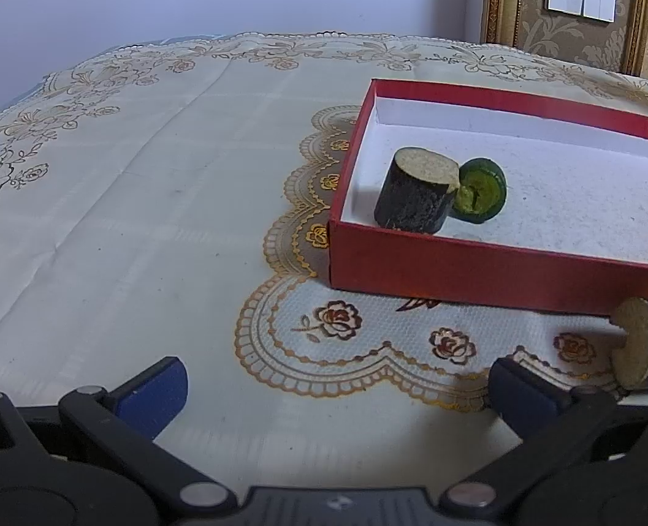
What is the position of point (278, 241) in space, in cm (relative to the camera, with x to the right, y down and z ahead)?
(-2.2, -1.0, 21.7)

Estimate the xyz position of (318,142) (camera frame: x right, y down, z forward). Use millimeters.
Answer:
(-4, -82, 304)

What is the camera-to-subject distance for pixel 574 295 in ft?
0.540

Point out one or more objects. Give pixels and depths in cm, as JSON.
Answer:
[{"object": "embroidered cloth", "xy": [137, 185], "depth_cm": 26.6}]

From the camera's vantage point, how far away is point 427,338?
0.169 meters

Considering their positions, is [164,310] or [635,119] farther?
[635,119]

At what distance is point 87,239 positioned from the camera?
8.74 inches

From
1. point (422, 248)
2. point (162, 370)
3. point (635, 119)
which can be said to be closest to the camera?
point (162, 370)

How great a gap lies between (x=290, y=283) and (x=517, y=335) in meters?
0.096

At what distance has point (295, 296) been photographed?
18.7 cm

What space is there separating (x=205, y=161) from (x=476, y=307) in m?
0.196

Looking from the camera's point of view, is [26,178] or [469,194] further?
[26,178]

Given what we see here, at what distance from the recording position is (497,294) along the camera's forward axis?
0.173 metres

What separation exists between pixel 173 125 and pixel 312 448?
29.0 centimetres

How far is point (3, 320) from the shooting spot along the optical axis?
0.571ft

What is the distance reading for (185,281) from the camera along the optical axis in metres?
0.196

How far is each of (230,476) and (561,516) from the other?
101 millimetres

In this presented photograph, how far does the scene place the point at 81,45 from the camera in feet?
2.636
